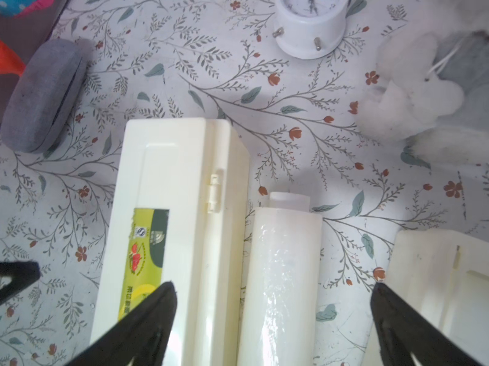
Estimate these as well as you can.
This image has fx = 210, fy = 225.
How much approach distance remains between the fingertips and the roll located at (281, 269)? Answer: 6.0 centimeters
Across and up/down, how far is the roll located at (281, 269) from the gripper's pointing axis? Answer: Right: 0.6 centimeters; down: 5.1 centimeters
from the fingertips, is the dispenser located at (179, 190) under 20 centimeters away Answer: Yes
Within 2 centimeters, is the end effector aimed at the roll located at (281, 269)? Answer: No
